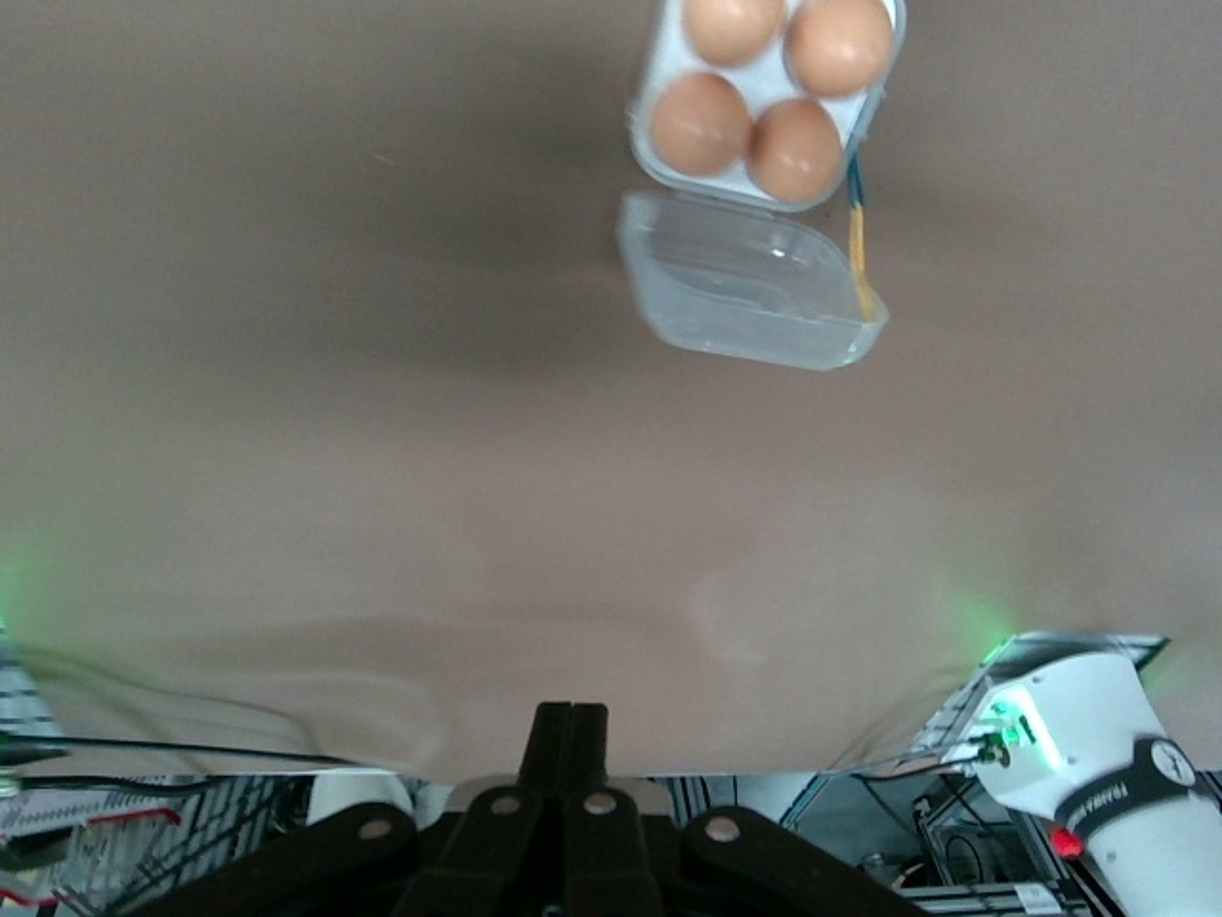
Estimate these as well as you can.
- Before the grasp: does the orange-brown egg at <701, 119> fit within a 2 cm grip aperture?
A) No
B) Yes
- A
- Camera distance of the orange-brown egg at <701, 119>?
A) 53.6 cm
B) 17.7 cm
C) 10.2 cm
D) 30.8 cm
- D
